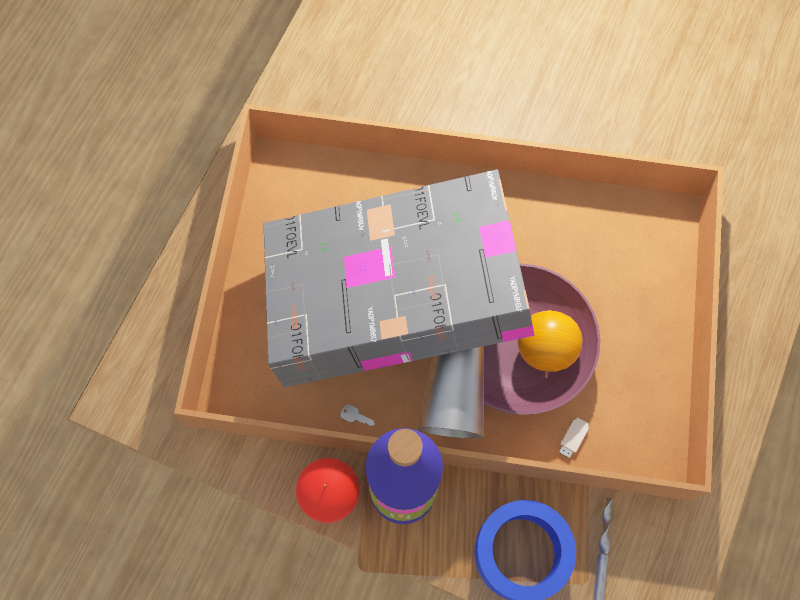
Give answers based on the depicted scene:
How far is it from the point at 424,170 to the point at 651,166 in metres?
0.29

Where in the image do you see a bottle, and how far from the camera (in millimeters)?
[403,475], 871 millimeters

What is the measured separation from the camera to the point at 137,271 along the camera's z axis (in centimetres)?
197.8

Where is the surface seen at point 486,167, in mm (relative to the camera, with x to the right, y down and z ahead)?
(114, -174, 1233)

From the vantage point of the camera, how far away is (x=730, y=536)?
108.4 centimetres

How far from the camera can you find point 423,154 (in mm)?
1225

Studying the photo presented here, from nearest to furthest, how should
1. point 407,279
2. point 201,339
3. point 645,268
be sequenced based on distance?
point 407,279
point 201,339
point 645,268

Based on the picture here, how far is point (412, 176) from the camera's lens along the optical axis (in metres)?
1.23

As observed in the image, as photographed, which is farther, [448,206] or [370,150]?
[370,150]

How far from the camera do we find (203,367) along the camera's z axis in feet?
3.71

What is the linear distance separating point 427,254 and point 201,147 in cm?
116.7

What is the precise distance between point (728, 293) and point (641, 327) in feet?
0.40

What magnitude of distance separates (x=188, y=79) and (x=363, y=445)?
132.5 centimetres

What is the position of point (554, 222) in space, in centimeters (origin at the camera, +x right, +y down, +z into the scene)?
(19.9, -10.0, 120.8)

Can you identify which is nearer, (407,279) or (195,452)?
(407,279)

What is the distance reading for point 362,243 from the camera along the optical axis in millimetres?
1071

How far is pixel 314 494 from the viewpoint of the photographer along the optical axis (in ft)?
3.39

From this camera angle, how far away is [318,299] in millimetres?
1041

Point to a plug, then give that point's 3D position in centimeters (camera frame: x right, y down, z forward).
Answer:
[573, 437], at (20.5, 16.3, 111.0)
